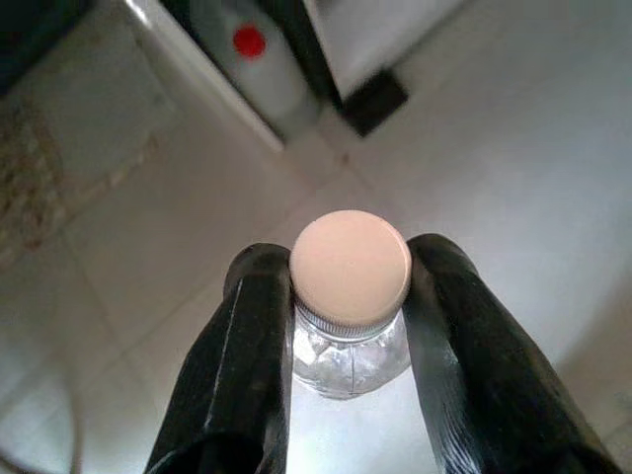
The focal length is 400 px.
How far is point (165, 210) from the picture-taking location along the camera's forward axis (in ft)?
2.85

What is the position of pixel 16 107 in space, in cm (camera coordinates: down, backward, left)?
(-33.1, -104.1, 78.9)

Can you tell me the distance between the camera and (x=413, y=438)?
2.081 ft

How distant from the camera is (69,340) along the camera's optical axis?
88.7cm

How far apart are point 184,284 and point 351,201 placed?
1.269 ft

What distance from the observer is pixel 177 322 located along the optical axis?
2.697ft

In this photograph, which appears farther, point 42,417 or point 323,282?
point 42,417

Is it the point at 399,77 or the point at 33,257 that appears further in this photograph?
the point at 33,257

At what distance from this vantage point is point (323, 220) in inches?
3.56

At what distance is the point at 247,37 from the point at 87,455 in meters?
0.87

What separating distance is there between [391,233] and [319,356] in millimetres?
40

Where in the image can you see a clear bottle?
[352, 263]

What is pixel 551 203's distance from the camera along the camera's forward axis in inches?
25.10

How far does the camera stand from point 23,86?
3.426 ft

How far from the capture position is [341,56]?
63.2cm

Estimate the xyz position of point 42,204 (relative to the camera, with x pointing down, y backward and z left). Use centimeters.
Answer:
(-7.1, -96.3, 66.7)

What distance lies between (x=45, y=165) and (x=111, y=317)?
42.7 cm

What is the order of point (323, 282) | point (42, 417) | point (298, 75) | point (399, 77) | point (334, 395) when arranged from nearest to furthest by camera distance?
point (323, 282) < point (334, 395) < point (298, 75) < point (399, 77) < point (42, 417)
